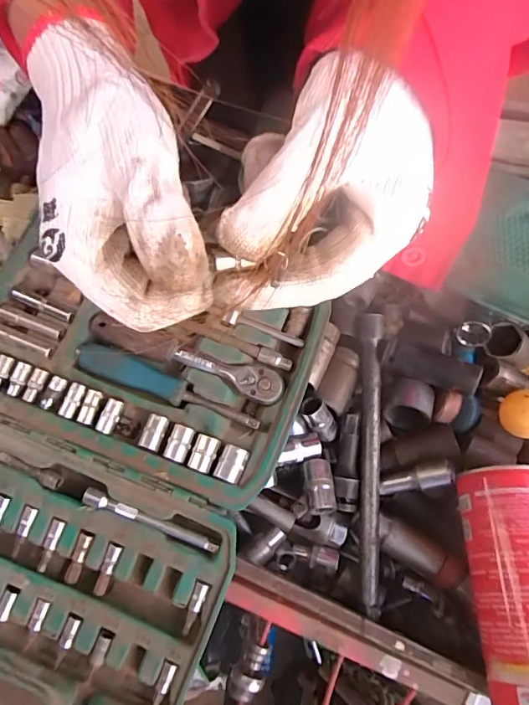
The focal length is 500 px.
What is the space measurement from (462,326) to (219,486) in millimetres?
253

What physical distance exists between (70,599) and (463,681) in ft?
0.906

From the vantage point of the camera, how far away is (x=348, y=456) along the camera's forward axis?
40.8cm

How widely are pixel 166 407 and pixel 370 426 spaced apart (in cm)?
16.8

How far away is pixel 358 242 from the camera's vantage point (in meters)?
0.210

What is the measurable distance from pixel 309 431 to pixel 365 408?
5.2cm

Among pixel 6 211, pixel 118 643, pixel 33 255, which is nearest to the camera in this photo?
pixel 118 643

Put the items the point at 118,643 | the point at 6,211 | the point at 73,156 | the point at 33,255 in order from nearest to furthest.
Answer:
1. the point at 73,156
2. the point at 118,643
3. the point at 33,255
4. the point at 6,211

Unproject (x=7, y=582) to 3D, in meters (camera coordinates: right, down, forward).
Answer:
(-0.177, 0.159, 0.343)

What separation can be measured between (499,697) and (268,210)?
32.7cm

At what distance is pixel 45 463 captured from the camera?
35.2 centimetres

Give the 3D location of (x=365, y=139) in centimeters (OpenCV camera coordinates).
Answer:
(4.2, -8.9, 20.8)

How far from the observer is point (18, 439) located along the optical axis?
349 millimetres

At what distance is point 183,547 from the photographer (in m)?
0.343

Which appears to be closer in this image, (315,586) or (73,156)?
(73,156)

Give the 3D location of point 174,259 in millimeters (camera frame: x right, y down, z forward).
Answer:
(-32, -33, 177)

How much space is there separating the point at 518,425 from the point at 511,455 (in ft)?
0.087

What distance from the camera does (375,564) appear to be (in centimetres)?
38.4

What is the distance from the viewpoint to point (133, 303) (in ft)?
0.690

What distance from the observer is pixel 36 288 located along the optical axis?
1.313 ft

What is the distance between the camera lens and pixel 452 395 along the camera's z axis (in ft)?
1.386

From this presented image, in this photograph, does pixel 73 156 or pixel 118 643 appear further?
pixel 118 643

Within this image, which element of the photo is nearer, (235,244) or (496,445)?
(235,244)
